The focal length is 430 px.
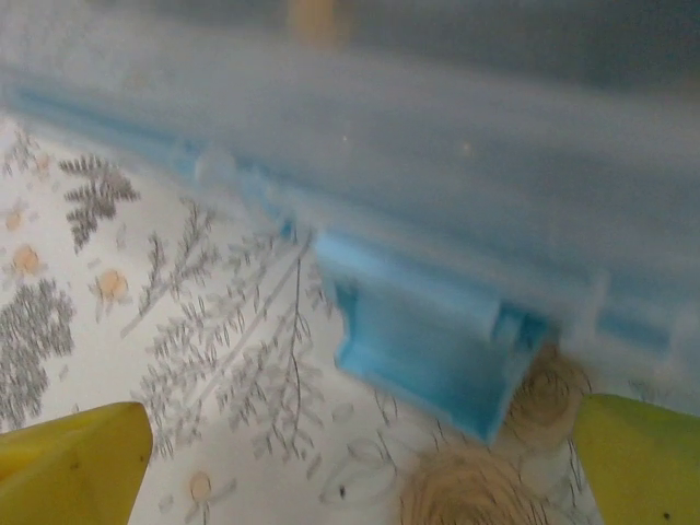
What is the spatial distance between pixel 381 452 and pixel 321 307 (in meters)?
0.050

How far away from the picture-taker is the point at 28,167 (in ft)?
0.727

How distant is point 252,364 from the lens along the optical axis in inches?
5.93

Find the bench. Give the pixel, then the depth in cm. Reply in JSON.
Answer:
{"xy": [165, 328], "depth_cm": 16.7}

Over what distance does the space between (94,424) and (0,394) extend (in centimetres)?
15.2

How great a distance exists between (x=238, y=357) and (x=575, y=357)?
0.110m

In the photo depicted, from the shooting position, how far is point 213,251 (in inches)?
6.66

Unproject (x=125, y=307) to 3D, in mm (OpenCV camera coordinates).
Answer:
(-95, 19, 176)

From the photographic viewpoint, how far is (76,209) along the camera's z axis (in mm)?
201

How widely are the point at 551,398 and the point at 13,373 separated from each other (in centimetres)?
21.6

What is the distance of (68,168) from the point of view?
0.211m

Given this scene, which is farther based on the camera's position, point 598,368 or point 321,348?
point 321,348

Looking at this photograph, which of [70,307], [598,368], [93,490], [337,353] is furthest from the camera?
[70,307]

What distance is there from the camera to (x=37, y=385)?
0.589 ft

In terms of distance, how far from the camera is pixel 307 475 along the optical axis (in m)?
0.134

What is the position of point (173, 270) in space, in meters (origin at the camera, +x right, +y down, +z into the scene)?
(-0.074, 0.003, 0.173)

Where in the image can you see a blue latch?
(422, 350)

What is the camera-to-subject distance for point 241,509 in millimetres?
138

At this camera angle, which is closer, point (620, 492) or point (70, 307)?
point (620, 492)
